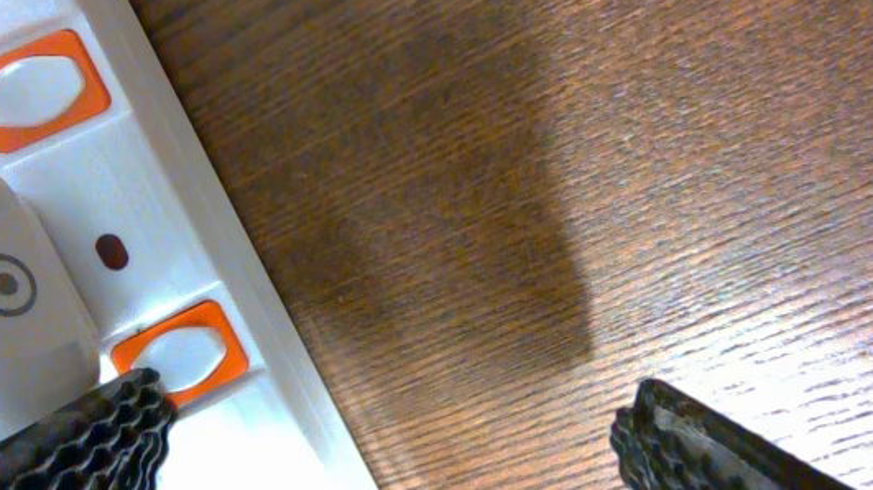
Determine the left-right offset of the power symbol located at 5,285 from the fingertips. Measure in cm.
Left 5.5 centimetres.

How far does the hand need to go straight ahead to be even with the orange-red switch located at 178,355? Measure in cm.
0.6 centimetres.

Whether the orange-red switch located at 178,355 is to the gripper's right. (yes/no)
No.

